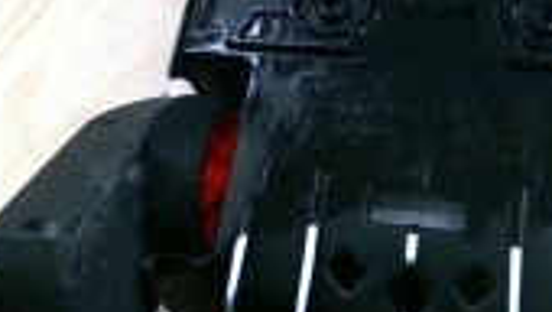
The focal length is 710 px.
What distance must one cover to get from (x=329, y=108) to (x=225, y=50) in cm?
1.5

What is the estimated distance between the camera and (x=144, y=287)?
0.275 feet

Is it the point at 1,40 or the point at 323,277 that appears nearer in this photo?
the point at 323,277

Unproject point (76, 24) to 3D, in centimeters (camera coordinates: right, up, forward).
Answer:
(-3.8, 2.6, 14.0)

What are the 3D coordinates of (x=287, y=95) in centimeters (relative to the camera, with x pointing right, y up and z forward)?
(0.1, 0.7, 7.8)

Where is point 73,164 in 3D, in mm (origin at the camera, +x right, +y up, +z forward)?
(-21, -1, 77)

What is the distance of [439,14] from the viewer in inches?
3.05

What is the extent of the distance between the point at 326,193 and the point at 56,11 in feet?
0.298

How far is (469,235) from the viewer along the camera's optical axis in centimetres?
6.8

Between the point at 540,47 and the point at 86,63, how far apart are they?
90 millimetres

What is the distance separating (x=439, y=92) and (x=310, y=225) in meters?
0.020

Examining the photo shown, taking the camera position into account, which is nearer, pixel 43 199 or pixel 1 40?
pixel 43 199

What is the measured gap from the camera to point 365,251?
70 mm

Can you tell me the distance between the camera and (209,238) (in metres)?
0.082

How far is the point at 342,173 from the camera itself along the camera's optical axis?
7.3 centimetres

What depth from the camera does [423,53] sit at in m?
0.076

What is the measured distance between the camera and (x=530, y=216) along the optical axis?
68 millimetres

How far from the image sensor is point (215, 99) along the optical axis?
85 millimetres
